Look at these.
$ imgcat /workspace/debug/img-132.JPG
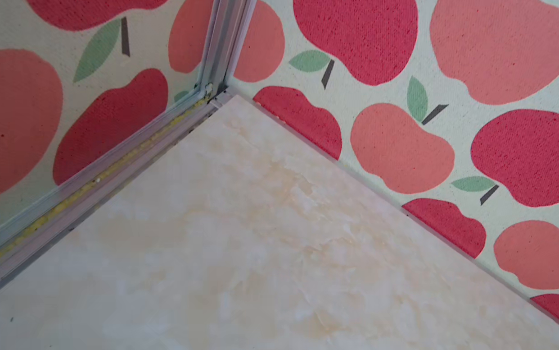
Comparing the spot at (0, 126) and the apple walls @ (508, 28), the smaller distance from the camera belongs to the spot at (0, 126).
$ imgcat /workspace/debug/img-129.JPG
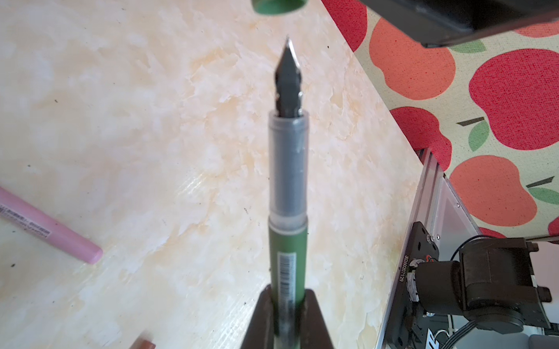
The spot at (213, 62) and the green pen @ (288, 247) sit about 26.0cm from each other.
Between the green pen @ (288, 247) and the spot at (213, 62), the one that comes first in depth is the green pen @ (288, 247).
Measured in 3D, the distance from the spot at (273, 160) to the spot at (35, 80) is 21.7cm.
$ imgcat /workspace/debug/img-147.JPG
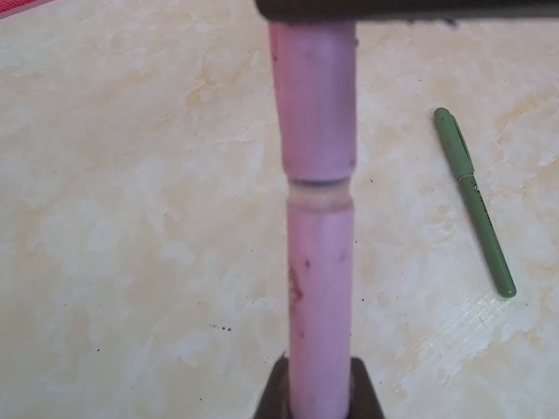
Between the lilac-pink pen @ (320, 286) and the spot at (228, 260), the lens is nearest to the lilac-pink pen @ (320, 286).
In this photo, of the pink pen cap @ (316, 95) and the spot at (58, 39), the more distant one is the spot at (58, 39).
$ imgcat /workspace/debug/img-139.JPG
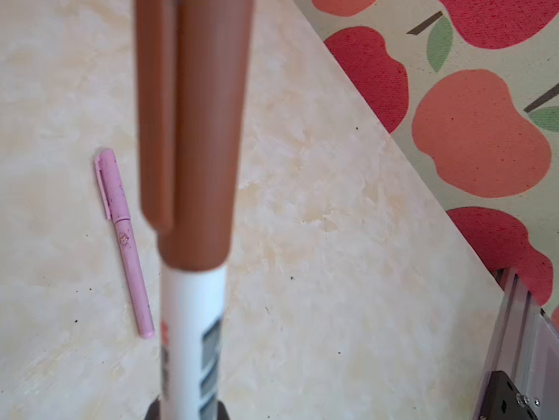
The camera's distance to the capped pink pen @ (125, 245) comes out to 23.6cm.
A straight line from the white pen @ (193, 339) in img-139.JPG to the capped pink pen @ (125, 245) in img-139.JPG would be 20.9cm long.
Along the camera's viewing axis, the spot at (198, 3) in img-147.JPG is 39.8cm out.
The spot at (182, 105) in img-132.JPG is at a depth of 52.7cm.
